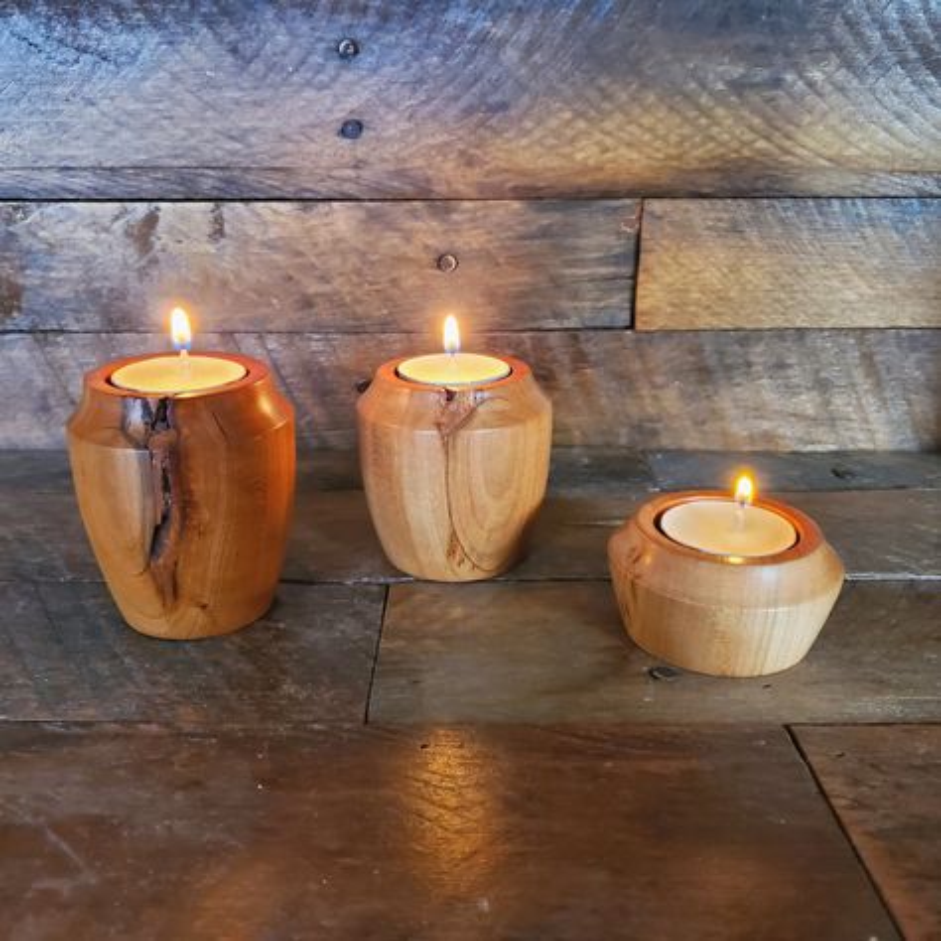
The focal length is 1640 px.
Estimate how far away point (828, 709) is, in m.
0.443
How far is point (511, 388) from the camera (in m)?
0.492
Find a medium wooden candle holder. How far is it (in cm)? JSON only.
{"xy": [185, 499], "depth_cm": 45.0}
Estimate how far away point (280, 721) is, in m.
0.438
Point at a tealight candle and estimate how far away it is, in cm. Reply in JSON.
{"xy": [729, 525], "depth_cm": 46.3}
